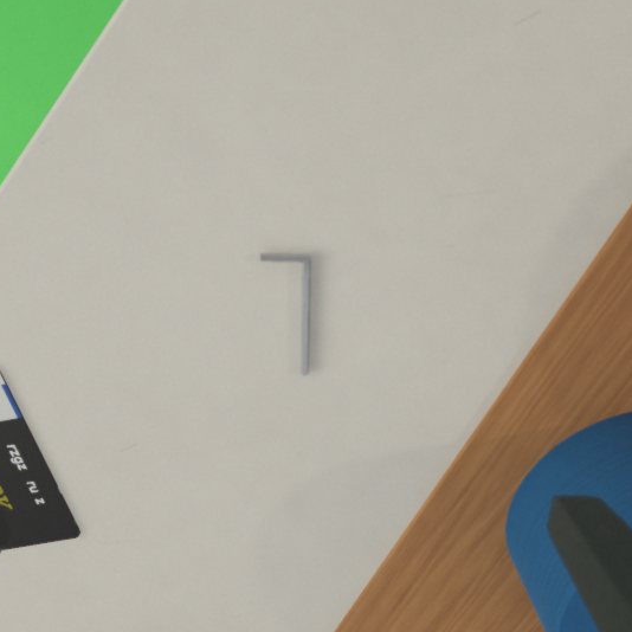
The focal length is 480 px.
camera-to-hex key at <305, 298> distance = 169 millimeters
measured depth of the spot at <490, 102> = 149 millimeters
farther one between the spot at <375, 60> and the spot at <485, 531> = the spot at <485, 531>
